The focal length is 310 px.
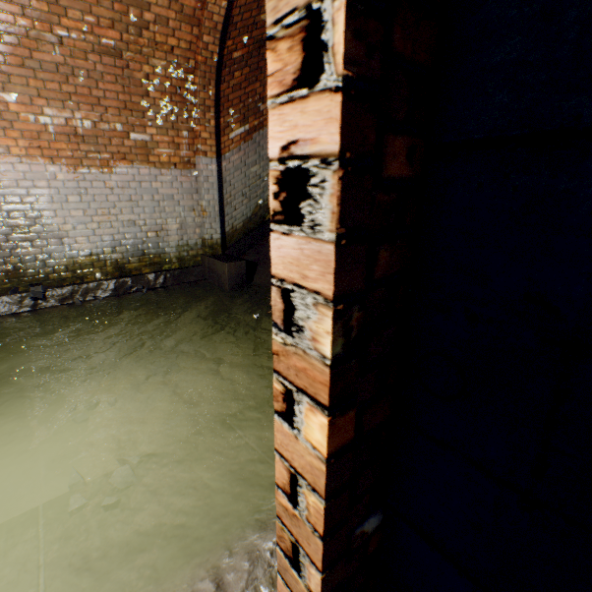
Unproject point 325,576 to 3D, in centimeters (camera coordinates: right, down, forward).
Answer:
(7, 67, 76)

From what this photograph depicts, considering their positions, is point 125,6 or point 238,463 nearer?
point 238,463

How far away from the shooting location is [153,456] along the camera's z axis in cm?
228

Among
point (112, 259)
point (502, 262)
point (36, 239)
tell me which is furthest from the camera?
point (112, 259)

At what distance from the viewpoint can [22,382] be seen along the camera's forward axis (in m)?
3.13

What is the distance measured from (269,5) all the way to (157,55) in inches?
190

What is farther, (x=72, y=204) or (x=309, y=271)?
(x=72, y=204)

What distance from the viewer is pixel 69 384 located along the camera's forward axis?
10.8 ft

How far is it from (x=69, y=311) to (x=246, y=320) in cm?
236

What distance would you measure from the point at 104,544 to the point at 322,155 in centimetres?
221

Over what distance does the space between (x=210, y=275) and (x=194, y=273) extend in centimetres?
32

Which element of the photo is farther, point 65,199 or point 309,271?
point 65,199

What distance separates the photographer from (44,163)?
382cm

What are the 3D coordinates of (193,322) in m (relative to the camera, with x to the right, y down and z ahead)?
(-1.49, 0.37, 4.53)

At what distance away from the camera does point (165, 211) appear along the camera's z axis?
490 cm

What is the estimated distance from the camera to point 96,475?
7.46 ft

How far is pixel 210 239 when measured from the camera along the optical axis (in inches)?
208

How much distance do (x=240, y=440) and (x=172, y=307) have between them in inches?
114

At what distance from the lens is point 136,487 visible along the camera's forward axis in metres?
2.04

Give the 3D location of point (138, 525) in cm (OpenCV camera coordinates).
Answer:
(-89, 128, 177)

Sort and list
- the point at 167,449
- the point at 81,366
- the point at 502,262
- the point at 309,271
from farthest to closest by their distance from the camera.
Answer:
the point at 81,366
the point at 167,449
the point at 502,262
the point at 309,271

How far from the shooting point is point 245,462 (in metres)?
2.18

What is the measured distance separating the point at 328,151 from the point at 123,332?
4371 mm
